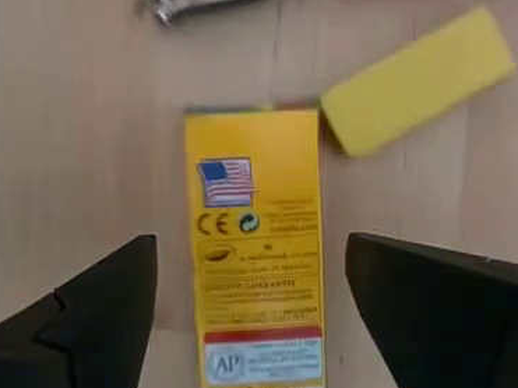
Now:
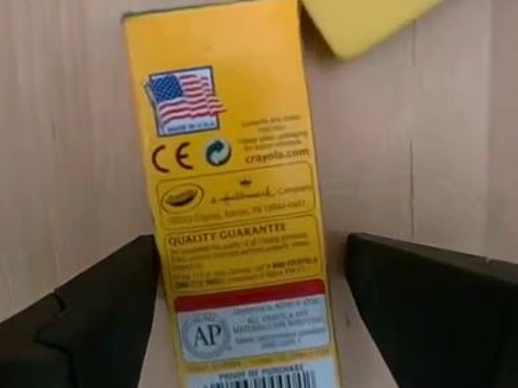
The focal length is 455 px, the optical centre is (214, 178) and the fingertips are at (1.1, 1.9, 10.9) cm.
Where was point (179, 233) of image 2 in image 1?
[213, 282]
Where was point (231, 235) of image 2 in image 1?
[253, 286]
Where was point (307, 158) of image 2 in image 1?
[316, 231]
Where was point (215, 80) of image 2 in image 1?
[252, 168]
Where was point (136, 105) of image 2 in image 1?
[188, 181]
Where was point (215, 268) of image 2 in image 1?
[239, 311]
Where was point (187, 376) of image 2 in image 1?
out of view
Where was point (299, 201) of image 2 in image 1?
[307, 264]
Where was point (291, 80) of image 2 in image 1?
[308, 172]
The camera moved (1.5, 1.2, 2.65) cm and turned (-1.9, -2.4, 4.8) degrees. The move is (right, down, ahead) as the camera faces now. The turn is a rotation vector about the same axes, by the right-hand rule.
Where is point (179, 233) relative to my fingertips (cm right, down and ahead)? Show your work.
Match in image 1: (213, 282)
Lens distortion: small
Without the rotation = (213, 282) rotated by (1.9, 2.4, -4.8) degrees = (240, 265)
Shift in x = 240 - 179 = 61 px
Pixels from centre = 240 - 214 = 26 px
Depth = (focal length * move right - pixels from centre * move ahead) / shift = (455 * 1.5 - 26 * 2.65) / 61 = (682.5 - 68.9) / 61 = 613.6 / 61 = 10.1 cm
Right of the camera = (x - centre x) * depth / focal length = (179 - 214) * 10.1 / 455 = -0.8 cm
Down from the camera = (y - centre y) * depth / focal length = (233 - 178) * 10.1 / 455 = 1.2 cm
Offset = (right, down, depth) - fingertips = (-0.8, 1.2, 10.1) - (1.1, 1.9, 10.9) = (-1.9, -0.7, -0.8) cm
Would the fingertips close on that exact spot? yes
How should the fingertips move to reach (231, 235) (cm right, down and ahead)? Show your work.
Match in image 1: (253, 286)
Lens distortion: small
Without the rotation = (253, 286) rotated by (1.9, 2.4, -4.8) degrees = (280, 266)
Shift in x = 280 - 231 = 49 px
Pixels from centre = 280 - 214 = 66 px
Depth = (focal length * move right - pixels from centre * move ahead) / shift = (455 * 1.5 - 66 * 2.65) / 49 = (682.5 - 174.9) / 49 = 507.6 / 49 = 10.4 cm
Right of the camera = (x - centre x) * depth / focal length = (231 - 214) * 10.4 / 455 = 0.4 cm
Down from the camera = (y - centre y) * depth / focal length = (235 - 178) * 10.4 / 455 = 1.3 cm
Offset = (right, down, depth) - fingertips = (0.4, 1.3, 10.4) - (1.1, 1.9, 10.9) = (-0.7, -0.6, -0.5) cm
Would the fingertips close on that exact spot? yes
